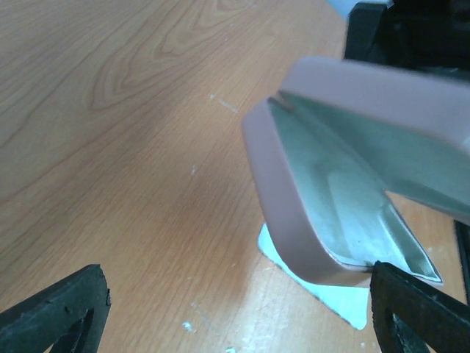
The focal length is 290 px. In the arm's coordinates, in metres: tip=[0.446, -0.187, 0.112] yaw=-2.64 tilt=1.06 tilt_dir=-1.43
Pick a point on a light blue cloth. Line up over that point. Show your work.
Light blue cloth: at (346, 301)
Spot straight below the gripper: (144, 308)
Offset right in the picture ≈ 0.192 m
Offset up in the picture ≈ 0.016 m
Picture right, in the arm's axes = (cos(yaw), sin(yaw)) = (cos(-2.64), sin(-2.64)) = (-0.877, -0.481)
Picture up, in the arm's axes = (-sin(yaw), cos(yaw)) = (0.481, -0.877)
Move = offset right × picture right + offset up × picture up = 0.192 × (-0.877, -0.481) + 0.016 × (0.481, -0.877) = (-0.161, -0.106) m
Goal = tip + move = (0.446, -0.187) + (-0.161, -0.106) = (0.285, -0.293) m
Length of the move = √((-0.161)² + (-0.106)²) = 0.193 m
Lined up before the move (within 0.02 m)? 0.193 ≥ 0.02, so no
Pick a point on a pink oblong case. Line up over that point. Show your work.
Pink oblong case: at (368, 107)
Spot straight below the gripper: (144, 308)
Offset right in the picture ≈ 0.007 m
Offset up in the picture ≈ 0.036 m
Picture right, in the arm's axes = (cos(yaw), sin(yaw)) = (cos(-2.64), sin(-2.64)) = (-0.877, -0.481)
Picture up, in the arm's axes = (-sin(yaw), cos(yaw)) = (0.481, -0.877)
Move = offset right × picture right + offset up × picture up = 0.007 × (-0.877, -0.481) + 0.036 × (0.481, -0.877) = (0.011, -0.035) m
Goal = tip + move = (0.446, -0.187) + (0.011, -0.035) = (0.457, -0.222) m
Length of the move = √(0.011² + (-0.035)²) = 0.037 m
Lined up before the move (within 0.02 m)? 0.037 ≥ 0.02, so no
